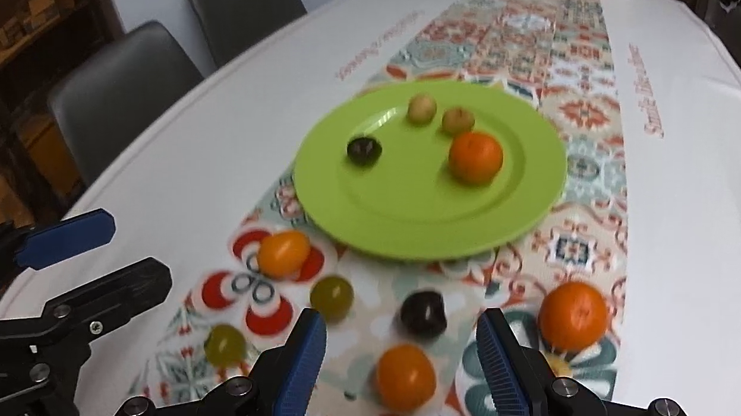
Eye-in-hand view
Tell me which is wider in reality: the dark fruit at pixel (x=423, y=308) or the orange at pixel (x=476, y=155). orange
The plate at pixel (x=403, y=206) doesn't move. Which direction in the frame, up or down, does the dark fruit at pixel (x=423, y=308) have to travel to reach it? up
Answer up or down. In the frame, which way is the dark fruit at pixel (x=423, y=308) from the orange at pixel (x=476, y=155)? down
